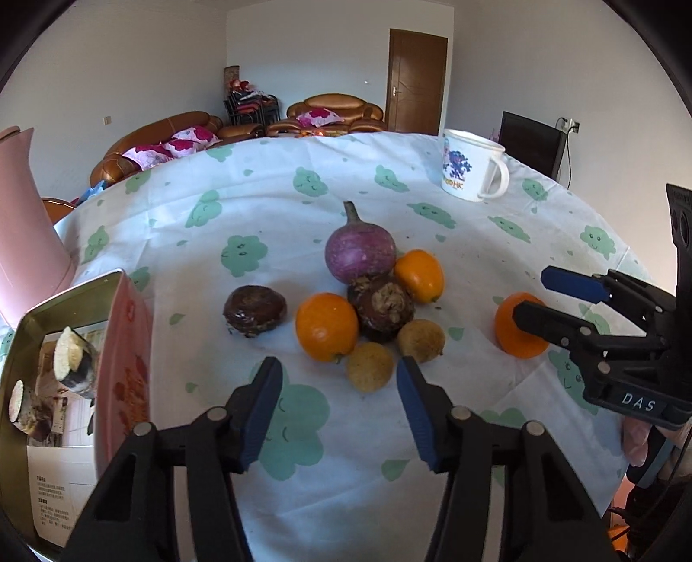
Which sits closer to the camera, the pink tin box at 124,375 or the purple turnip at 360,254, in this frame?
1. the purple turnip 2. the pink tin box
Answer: 2
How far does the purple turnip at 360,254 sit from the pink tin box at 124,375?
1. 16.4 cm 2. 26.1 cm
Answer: 1
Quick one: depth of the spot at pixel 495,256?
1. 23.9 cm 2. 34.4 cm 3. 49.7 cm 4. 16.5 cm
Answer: 1
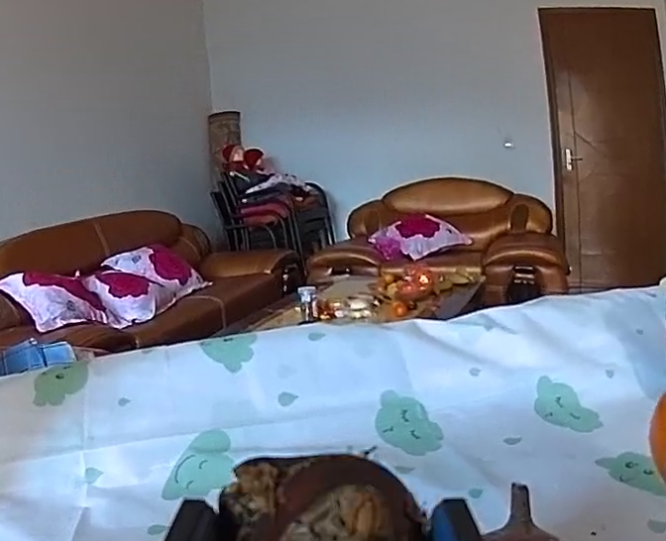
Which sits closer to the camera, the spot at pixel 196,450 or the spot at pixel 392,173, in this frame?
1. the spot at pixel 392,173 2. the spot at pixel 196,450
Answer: 2
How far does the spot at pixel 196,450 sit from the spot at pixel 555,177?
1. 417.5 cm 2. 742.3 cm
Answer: 1
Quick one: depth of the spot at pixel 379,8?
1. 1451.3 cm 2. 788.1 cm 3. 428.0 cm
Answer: 3
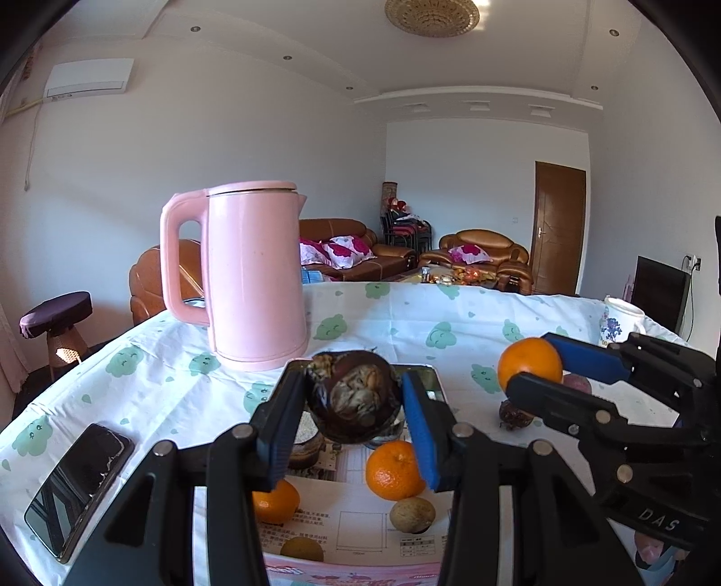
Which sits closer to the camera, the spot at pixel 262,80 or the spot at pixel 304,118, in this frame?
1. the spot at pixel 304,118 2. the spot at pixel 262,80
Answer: 2
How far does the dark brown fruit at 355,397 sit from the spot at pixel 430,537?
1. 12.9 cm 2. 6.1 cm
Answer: 1
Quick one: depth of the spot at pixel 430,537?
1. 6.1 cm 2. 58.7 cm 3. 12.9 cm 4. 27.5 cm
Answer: 3
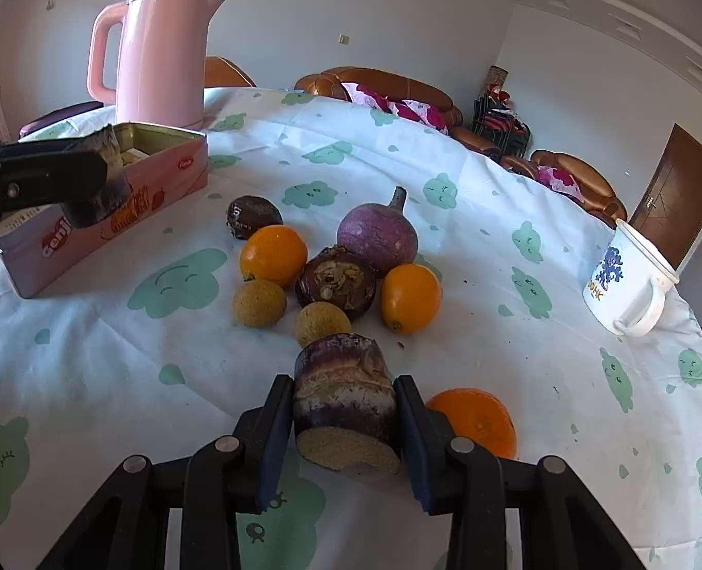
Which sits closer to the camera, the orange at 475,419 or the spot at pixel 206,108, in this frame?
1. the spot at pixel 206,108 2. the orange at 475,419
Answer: 2
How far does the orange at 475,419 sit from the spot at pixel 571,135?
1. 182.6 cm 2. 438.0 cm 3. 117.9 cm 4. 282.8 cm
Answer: 2
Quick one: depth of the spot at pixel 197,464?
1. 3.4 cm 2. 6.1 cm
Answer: 2
